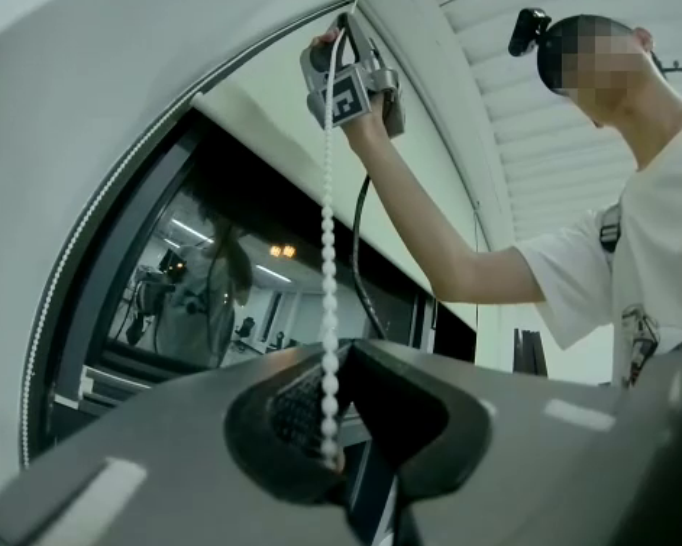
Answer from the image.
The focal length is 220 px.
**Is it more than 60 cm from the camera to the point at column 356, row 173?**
no

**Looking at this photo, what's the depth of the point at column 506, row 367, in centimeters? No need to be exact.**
Estimated at 210 cm.

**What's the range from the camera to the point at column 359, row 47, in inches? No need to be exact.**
The camera is 8 in from the point at column 359, row 47.

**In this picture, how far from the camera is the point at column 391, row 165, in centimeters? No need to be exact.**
Somewhere near 26 cm.

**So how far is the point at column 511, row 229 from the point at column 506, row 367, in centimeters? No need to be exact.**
Roughly 158 cm in a straight line.

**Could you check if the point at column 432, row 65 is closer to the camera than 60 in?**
yes

